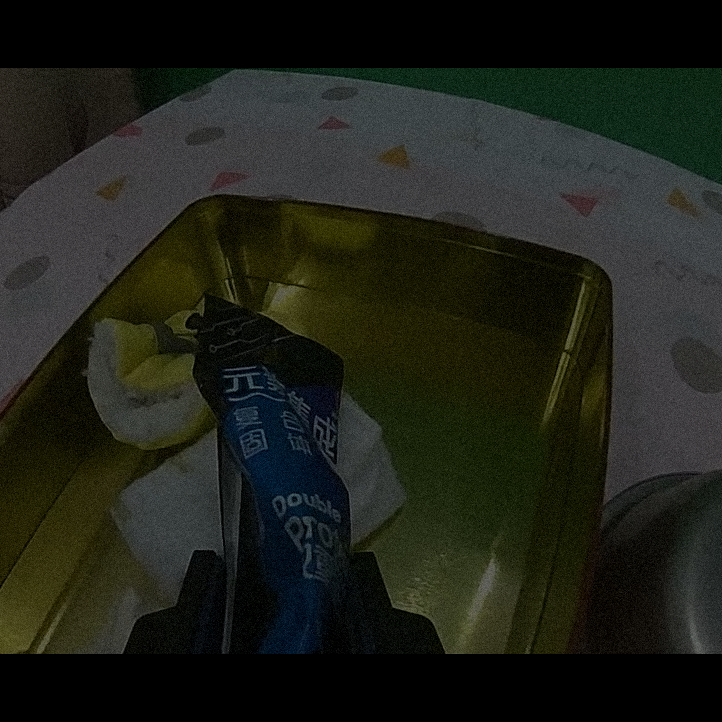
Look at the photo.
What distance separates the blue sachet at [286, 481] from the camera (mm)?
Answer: 105 mm.
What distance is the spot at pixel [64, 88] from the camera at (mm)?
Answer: 446 mm.
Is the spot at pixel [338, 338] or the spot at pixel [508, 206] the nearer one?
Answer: The spot at pixel [338, 338].
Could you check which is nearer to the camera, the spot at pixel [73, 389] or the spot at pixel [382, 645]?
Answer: The spot at pixel [382, 645].
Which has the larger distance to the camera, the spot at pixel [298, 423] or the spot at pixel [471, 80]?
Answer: The spot at pixel [471, 80].
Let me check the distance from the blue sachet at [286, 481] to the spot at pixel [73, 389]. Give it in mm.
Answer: 117 mm.
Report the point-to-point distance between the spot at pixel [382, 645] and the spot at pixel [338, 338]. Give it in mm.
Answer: 164 mm.
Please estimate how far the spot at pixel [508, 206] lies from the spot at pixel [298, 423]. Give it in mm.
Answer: 237 mm.
